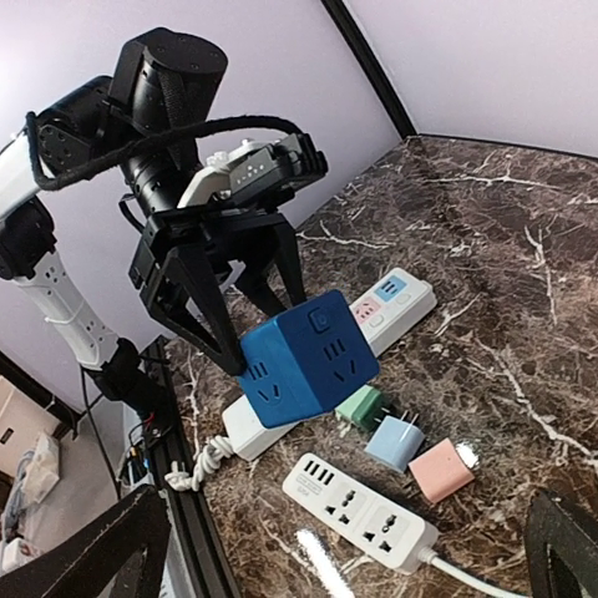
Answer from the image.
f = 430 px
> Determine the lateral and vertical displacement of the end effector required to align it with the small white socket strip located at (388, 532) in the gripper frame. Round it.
Right: 0.03 m, then down: 0.22 m
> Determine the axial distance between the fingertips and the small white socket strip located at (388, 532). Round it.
0.14 m
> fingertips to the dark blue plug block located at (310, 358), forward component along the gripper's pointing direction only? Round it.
0.13 m
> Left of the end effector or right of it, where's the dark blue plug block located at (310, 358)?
Left
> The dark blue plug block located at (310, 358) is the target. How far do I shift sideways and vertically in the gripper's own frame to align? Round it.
Left: 0.02 m, then down: 0.04 m
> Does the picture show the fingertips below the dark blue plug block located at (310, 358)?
Yes
